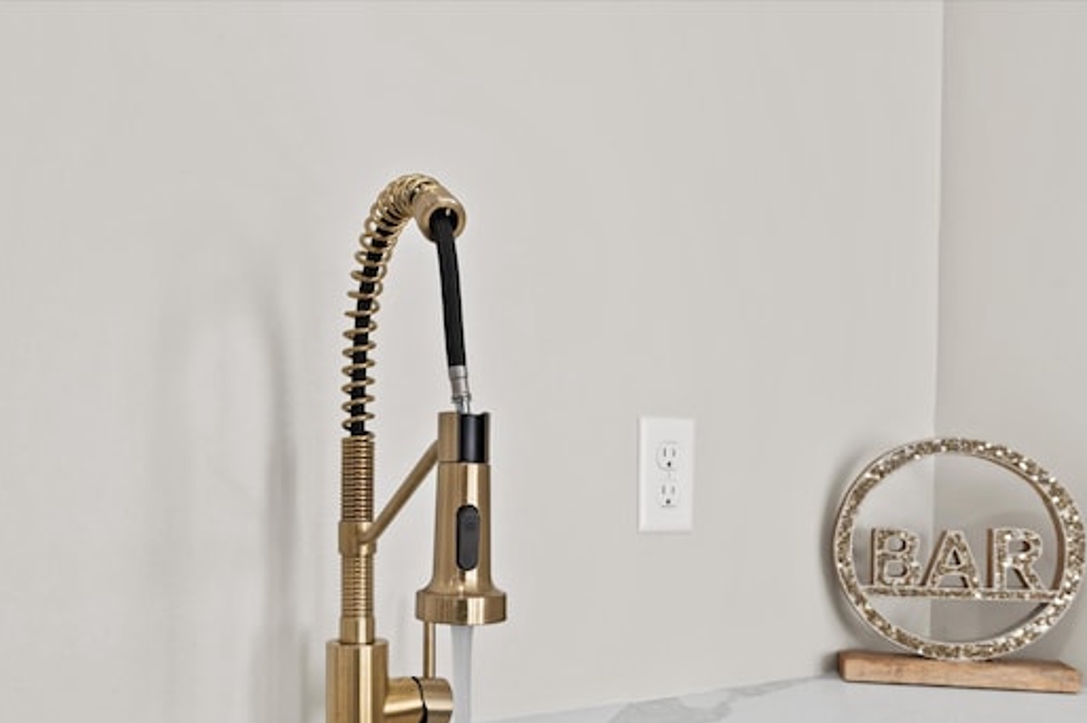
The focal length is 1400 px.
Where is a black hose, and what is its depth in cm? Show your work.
Position in the image: (449, 286)
Opposite edges: (443, 212), (457, 364)
Size in pixels = sqrt((457 - 443)^2 + (364 - 212)^2) = 153 px
Real size: about 11.1 cm
Depth = focal length * real size / size in pixels = 1400 * 11.1 / 153 = 101.6 cm
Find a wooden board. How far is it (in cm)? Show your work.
Position in the image: (959, 673)
Opposite edges: (836, 664), (1079, 679)
Size in pixels = sqrt((1079 - 836)^2 + (679 - 664)^2) = 243 px
Real size: about 24.1 cm
Depth = focal length * real size / size in pixels = 1400 * 24.1 / 243 = 138.8 cm
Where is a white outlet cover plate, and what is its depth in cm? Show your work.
Position in the image: (667, 474)
Opposite edges: (667, 417), (667, 531)
Size in pixels = 531 - 417 = 114 px
Real size: about 11.0 cm
Depth = focal length * real size / size in pixels = 1400 * 11.0 / 114 = 135.1 cm
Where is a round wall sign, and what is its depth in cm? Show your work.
Position in the image: (959, 561)
Opposite edges: (834, 554), (1083, 563)
Size in pixels = sqrt((1083 - 834)^2 + (563 - 554)^2) = 249 px
Real size: about 24.9 cm
Depth = focal length * real size / size in pixels = 1400 * 24.9 / 249 = 140.0 cm
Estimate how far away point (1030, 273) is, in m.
1.453
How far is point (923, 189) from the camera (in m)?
1.526
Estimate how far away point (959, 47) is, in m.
1.522
